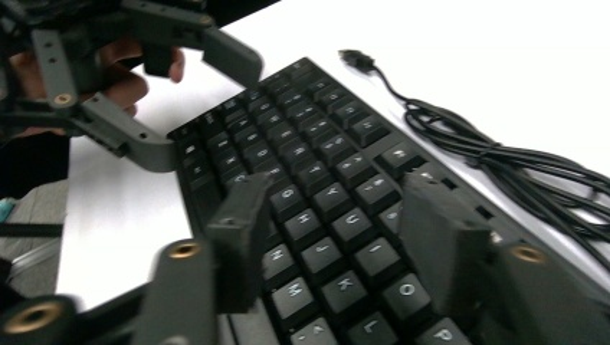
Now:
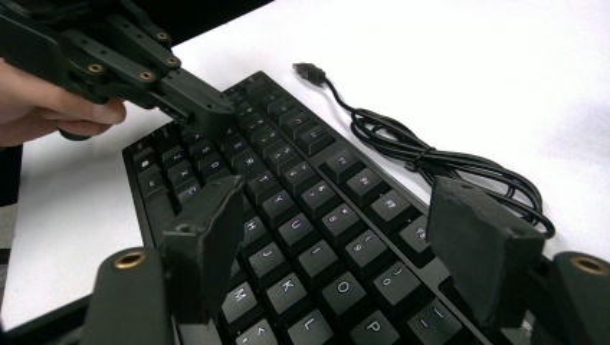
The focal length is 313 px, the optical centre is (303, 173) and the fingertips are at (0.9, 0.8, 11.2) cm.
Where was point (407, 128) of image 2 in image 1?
[466, 121]
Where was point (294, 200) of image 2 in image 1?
[349, 193]
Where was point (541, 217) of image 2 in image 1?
out of view
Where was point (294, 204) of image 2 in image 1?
[349, 198]
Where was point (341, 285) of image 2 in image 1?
[403, 286]
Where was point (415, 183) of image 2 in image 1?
[478, 181]
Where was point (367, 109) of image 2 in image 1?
[421, 100]
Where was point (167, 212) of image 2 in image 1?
[215, 199]
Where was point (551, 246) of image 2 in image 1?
out of view
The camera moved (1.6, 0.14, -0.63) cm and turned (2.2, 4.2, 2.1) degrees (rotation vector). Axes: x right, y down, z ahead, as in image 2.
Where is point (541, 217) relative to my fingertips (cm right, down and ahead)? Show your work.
Same point in image 1: out of view, so can't triangulate
Depth ≈ 13.4 cm
Right of the camera = (x - centre x) · depth / focal length = (541 - 303) · 13.4 / 313 = 10.2 cm
Down from the camera = (y - centre y) · depth / focal length = (217 - 173) · 13.4 / 313 = 1.9 cm
Offset = (right, down, depth) - fingertips = (10.2, 1.9, 13.4) - (0.9, 0.8, 11.2) = (9.3, 1.1, 2.2) cm
Would closing now pinch that exact spot? no
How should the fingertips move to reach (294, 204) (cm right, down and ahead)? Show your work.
Same point in image 1: (349, 198)
Lens distortion: small
Corrected for the turn = (349, 198) rotated by (-2.2, -4.2, -2.1) degrees = (327, 209)
Disparity in x = 327 - 294 = 33 px
Pixels from centre = 327 - 303 = 24 px
Depth = (focal length · move right - pixels from centre · move ahead) / disparity = (313 · 1.6 - 24 · (-0.63)) / 33 = (500.8 - (-15.12)) / 33 = 515.92 / 33 = 15.6 cm
Right of the camera = (x - centre x) · depth / focal length = (294 - 303) · 15.6 / 313 = -0.4 cm
Down from the camera = (y - centre y) · depth / focal length = (204 - 173) · 15.6 / 313 = 1.5 cm
Offset = (right, down, depth) - fingertips = (-0.4, 1.5, 15.6) - (0.9, 0.8, 11.2) = (-1.3, 0.7, 4.4) cm
Would closing now pinch that exact spot? no
